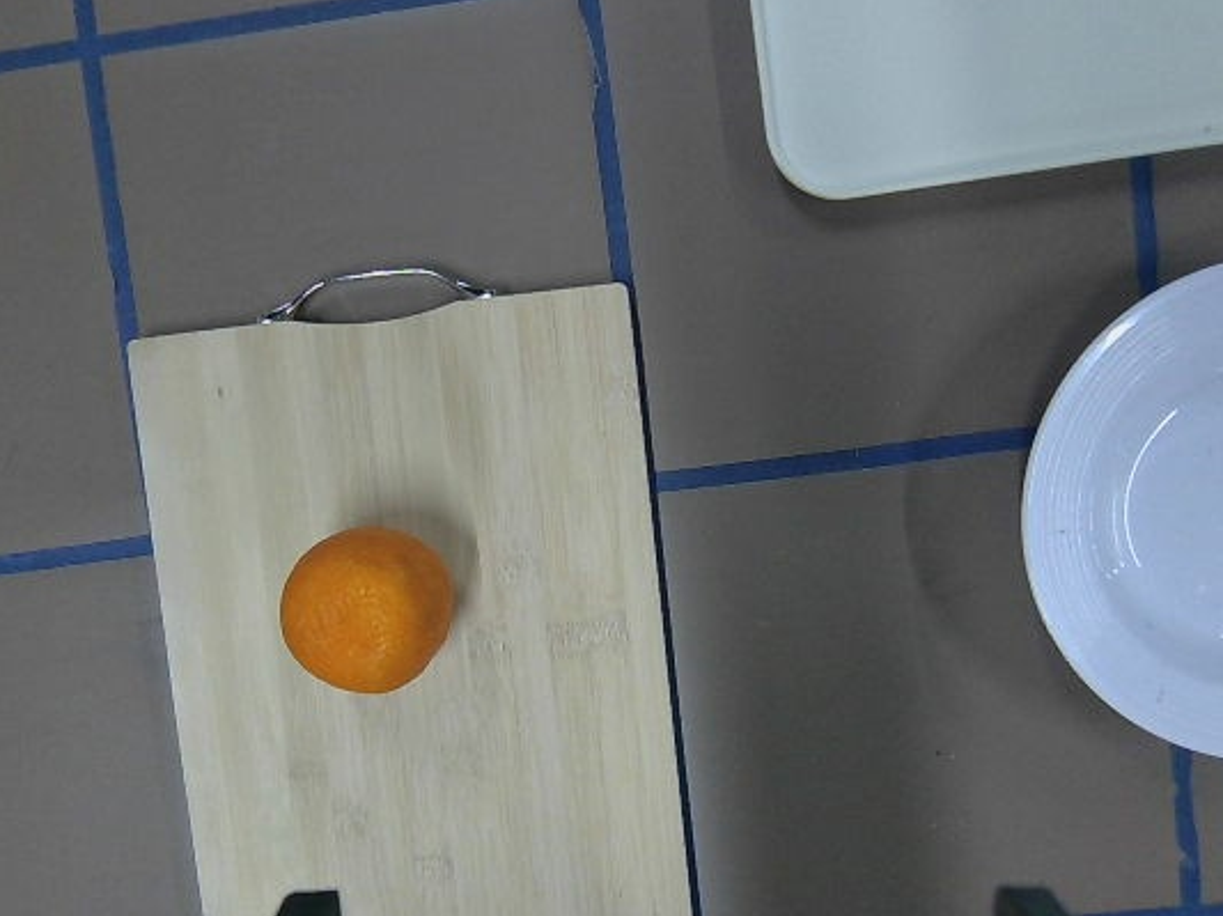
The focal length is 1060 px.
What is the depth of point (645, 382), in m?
0.508
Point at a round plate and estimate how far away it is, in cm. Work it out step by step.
Pixel: (1162, 490)
Edge pixels: (1163, 290), (1163, 735)
Apparent size = 735 - 290 = 445 px
Actual size ≈ 19.7 cm
Depth = focal length × actual size / apparent size = 1060 × 19.7 / 445 = 46.9 cm
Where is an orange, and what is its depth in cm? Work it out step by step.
Pixel: (368, 598)
Edge pixels: (291, 570), (441, 644)
Apparent size = √((441 - 291)² + (644 - 570)²) = 167 px
Actual size ≈ 7.2 cm
Depth = focal length × actual size / apparent size = 1060 × 7.2 / 167 = 45.7 cm
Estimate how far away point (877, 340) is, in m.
0.500
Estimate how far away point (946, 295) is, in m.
0.497
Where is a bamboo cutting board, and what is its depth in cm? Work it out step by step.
Pixel: (489, 806)
Edge pixels: (174, 682), (661, 625)
Apparent size = √((661 - 174)² + (682 - 625)²) = 490 px
Actual size ≈ 24.3 cm
Depth = focal length × actual size / apparent size = 1060 × 24.3 / 490 = 52.6 cm
